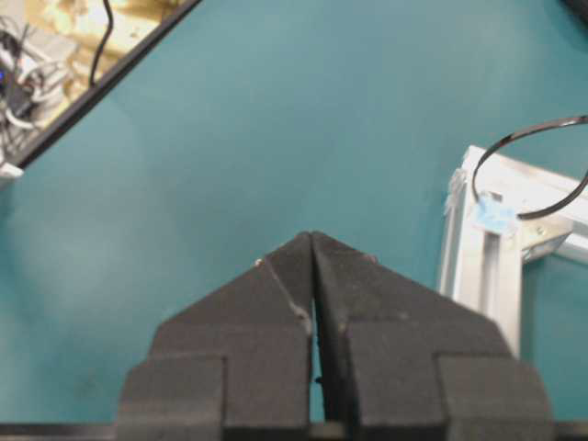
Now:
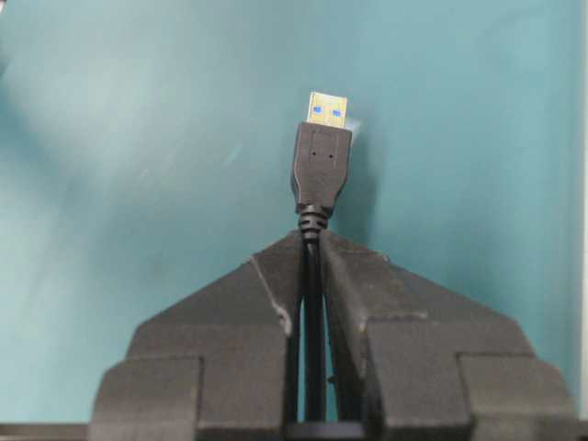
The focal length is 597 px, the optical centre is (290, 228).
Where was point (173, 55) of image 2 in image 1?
[148, 234]
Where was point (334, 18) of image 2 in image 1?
[271, 236]
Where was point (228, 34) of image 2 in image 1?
[192, 229]
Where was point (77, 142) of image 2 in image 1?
[58, 278]
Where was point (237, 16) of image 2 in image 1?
[202, 218]
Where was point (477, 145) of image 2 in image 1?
hidden
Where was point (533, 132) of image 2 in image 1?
hidden
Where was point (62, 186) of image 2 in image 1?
[36, 307]
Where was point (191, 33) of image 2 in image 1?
[166, 222]
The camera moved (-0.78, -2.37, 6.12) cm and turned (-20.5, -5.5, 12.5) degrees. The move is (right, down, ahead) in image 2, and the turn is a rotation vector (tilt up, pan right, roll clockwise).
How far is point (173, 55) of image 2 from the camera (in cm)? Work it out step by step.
In image 1: (148, 234)
Lens distortion: small
Corrected for the turn = (148, 234) rotated by (20.5, 5.5, -12.5) degrees = (182, 42)
Disparity in y = 42 - 55 = -13 px
Pixels from centre = 42 - 228 = -186 px
Depth = (focal length · move down - pixels from centre · move ahead) / disparity = (597 · (-2.37) - (-186) · 6.12) / (-13) = (-1414.89 - (-1138.32)) / (-13) = -276.57 / (-13) = 21.3 cm
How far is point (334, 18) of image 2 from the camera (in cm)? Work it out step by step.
In image 1: (271, 236)
Lens distortion: small
Corrected for the turn = (271, 236) rotated by (20.5, 5.5, -12.5) degrees = (307, 13)
Disparity in x = 307 - 334 = -27 px
Pixels from centre = 307 - 290 = 17 px
Depth = (focal length · move right - pixels from centre · move ahead) / disparity = (597 · (-0.78) - 17 · 6.12) / (-27) = (-465.66 - 104.04) / (-27) = -569.7 / (-27) = 21.1 cm
